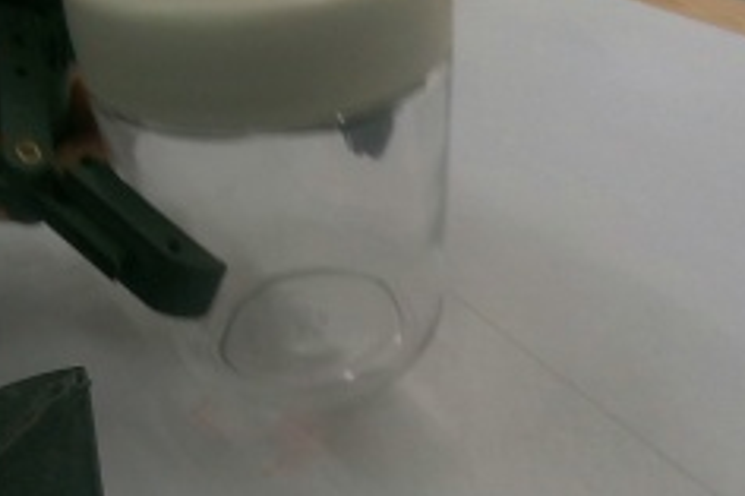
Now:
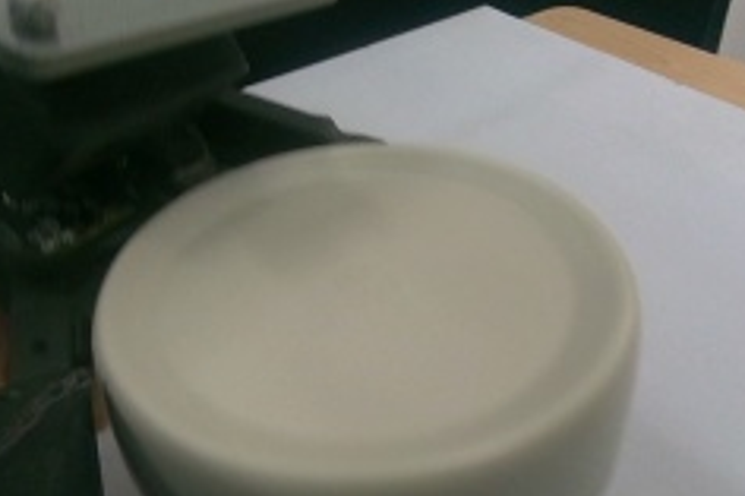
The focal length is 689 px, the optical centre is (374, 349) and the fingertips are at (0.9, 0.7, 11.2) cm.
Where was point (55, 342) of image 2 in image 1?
[35, 69]
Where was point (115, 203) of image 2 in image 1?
out of view
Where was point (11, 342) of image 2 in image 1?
out of view
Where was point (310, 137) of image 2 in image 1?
out of view
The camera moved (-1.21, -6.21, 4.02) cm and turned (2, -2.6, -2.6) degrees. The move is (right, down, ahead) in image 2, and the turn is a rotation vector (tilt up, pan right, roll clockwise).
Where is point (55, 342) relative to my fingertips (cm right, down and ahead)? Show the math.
Same point in image 1: (35, 69)
Lens distortion: small
With the camera's turn undone = (35, 69) rotated by (-2, 2.6, 2.6) degrees = (89, 88)
Shift in y = 88 - 342 = -254 px
Pixels from centre = 88 - 349 = -261 px
Depth = (focal length * move down - pixels from centre * move ahead) / shift = (689 * (-6.21) - (-261) * 4.02) / (-254) = (-4278.69 - (-1049.22)) / (-254) = -3229.47 / (-254) = 12.7 cm
Right of the camera = (x - centre x) * depth / focal length = (55 - 374) * 12.7 / 689 = -5.9 cm
Down from the camera = (y - centre y) * depth / focal length = (342 - 349) * 12.7 / 689 = -0.1 cm
Offset = (right, down, depth) - fingertips = (-5.9, -0.1, 12.7) - (0.9, 0.7, 11.2) = (-6.8, -0.8, 1.5) cm
Between the fingers? no
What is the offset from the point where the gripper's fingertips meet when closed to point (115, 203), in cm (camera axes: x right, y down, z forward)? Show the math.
Same point in image 1: out of view, so can't triangulate
Depth by eye ~ 13.1 cm
Right of the camera = (x - centre x) * depth / focal length = (115 - 374) * 13.1 / 689 = -4.9 cm
Down from the camera = (y - centre y) * depth / focal length = (203 - 349) * 13.1 / 689 = -2.8 cm
Offset = (right, down, depth) - fingertips = (-4.9, -2.8, 13.1) - (0.9, 0.7, 11.2) = (-5.8, -3.5, 1.9) cm
Between the fingers? no
